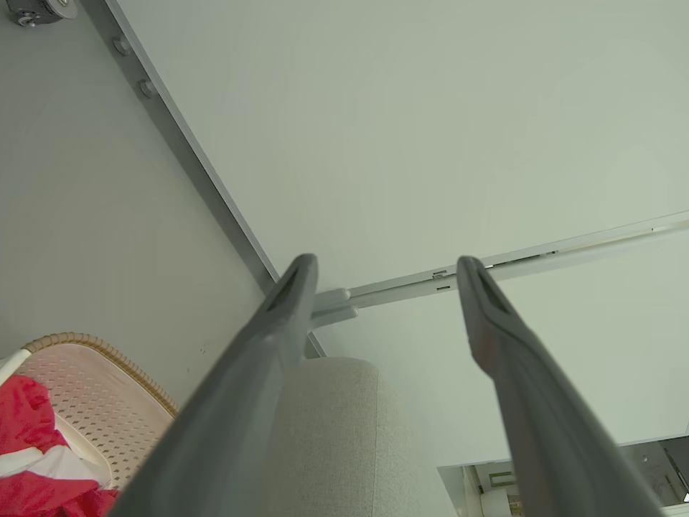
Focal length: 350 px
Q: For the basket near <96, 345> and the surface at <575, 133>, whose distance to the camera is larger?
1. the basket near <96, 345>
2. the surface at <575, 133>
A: 2
